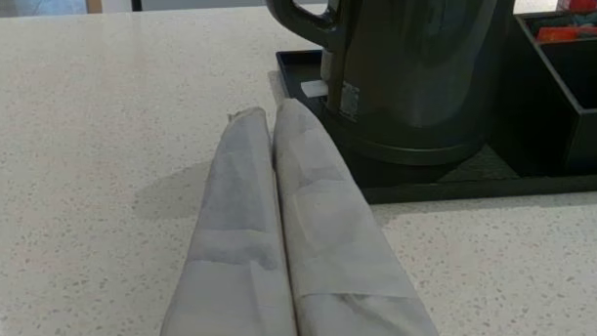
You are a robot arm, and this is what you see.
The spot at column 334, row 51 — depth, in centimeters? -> ~50.8 cm
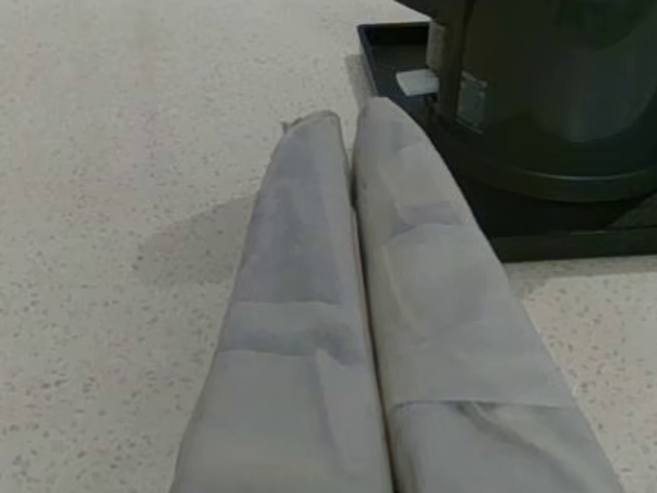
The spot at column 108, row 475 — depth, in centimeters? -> ~37.5 cm
